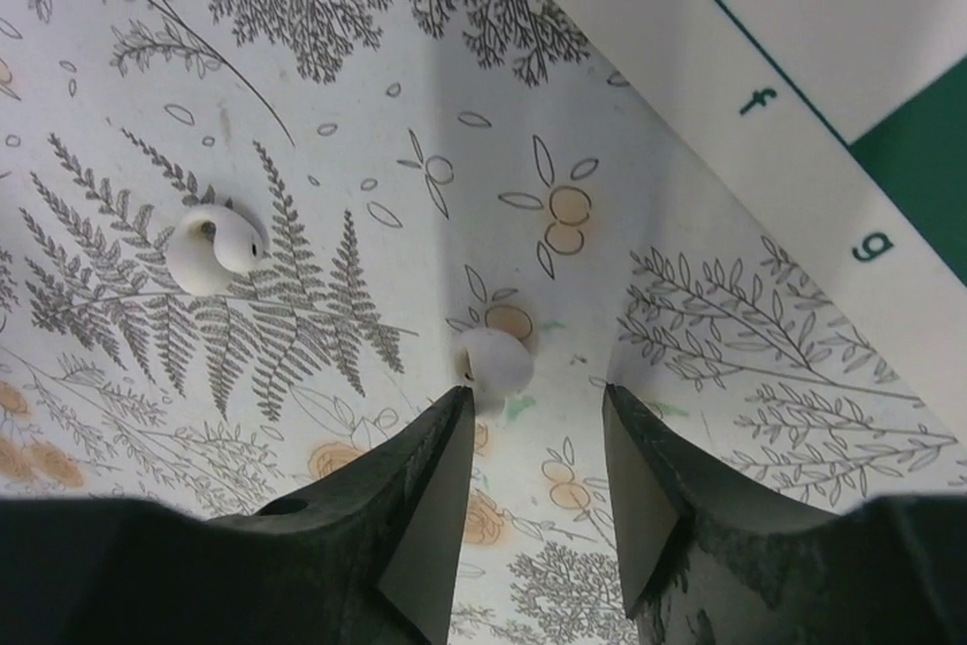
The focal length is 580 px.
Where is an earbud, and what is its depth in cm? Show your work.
Position in the image: (215, 247)
Endpoints: (170, 275), (247, 222)
Span in pixels = sqrt((247 - 170)^2 + (275 - 222)^2) = 93 px
Physical span: about 2.6 cm
Distance = focal length * physical span / span in pixels = 580 * 2.6 / 93 = 16.2 cm
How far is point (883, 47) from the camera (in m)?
0.096
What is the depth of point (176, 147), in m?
0.153
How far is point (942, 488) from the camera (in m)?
0.137
